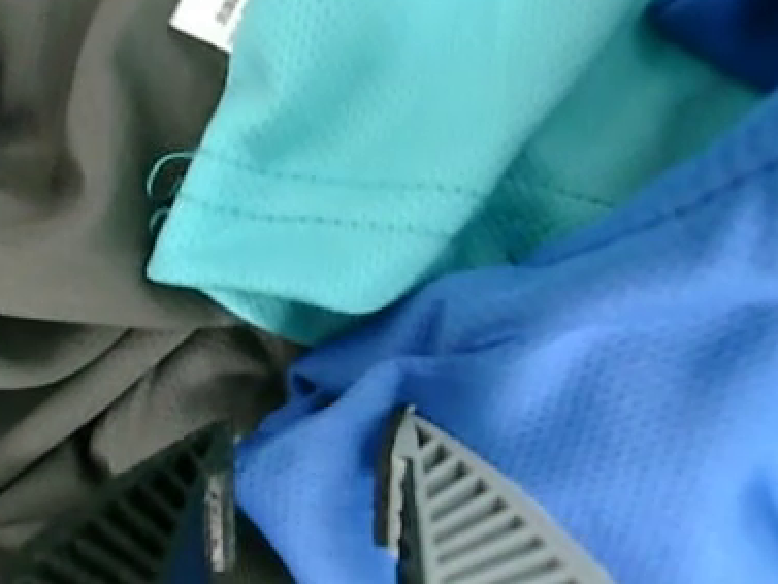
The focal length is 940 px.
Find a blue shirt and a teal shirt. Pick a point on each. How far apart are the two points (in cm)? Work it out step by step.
Blue shirt: at (694, 434), depth ≈ 11.9 cm
Teal shirt: at (448, 38), depth ≈ 12.3 cm
Offset across the image ≈ 5.9 cm
Depth offset = 12.3 - 11.9 = 0.4 cm
Total distance = √(offset across the image² + depth offset²) = √(5.9² + 0.4²) = 5.9 cm
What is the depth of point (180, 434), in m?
0.146
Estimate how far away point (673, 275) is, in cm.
11.2
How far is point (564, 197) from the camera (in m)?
0.137
